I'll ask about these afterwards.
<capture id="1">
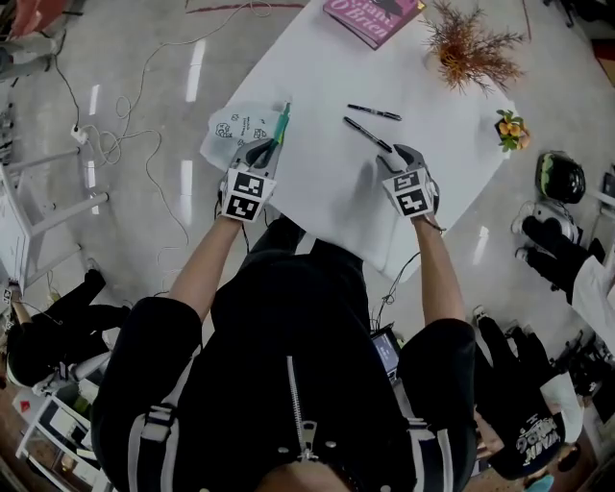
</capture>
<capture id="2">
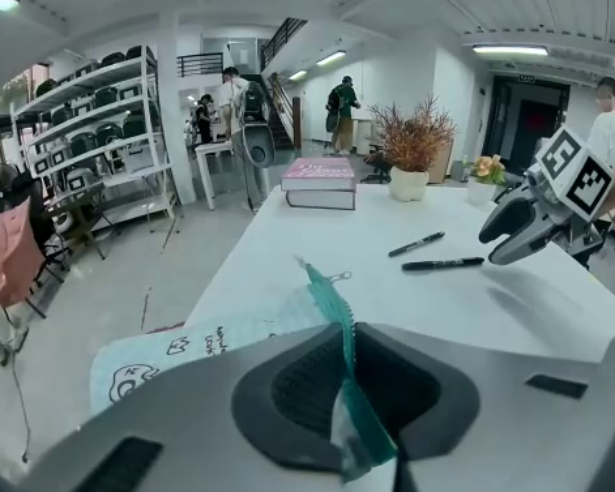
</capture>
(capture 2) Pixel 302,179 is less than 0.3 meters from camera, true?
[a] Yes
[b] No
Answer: b
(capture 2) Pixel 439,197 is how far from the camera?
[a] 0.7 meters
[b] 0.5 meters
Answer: b
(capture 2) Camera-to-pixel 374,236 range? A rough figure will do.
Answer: 0.3 meters
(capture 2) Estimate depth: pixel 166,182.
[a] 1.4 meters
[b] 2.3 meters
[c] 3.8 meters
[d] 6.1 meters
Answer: b
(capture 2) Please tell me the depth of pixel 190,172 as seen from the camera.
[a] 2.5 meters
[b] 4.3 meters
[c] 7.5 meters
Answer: a
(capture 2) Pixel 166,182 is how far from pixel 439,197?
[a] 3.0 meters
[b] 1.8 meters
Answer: a
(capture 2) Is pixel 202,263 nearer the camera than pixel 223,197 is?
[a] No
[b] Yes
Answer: b
